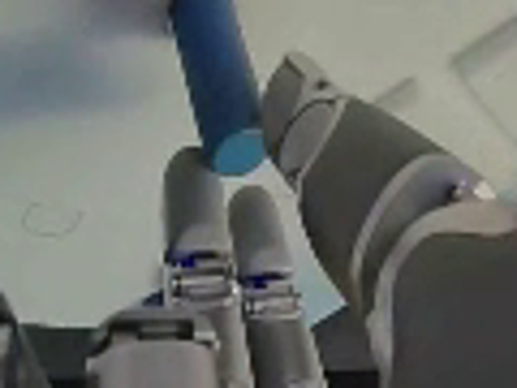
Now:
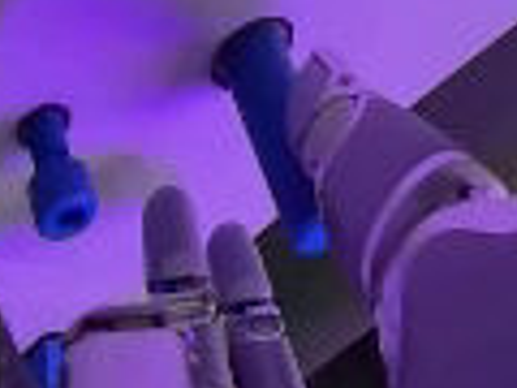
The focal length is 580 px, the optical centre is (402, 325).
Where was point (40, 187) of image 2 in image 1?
out of view
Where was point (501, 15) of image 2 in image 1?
out of view
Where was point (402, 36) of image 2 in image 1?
out of view
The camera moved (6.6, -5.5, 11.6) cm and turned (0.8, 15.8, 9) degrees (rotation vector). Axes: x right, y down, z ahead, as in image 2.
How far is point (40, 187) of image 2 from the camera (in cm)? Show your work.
Match in image 1: out of view, so can't triangulate
Estimated depth ≈ 9.9 cm
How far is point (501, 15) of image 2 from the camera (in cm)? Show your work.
Match in image 1: out of view, so can't triangulate
Estimated depth ≈ 20.9 cm
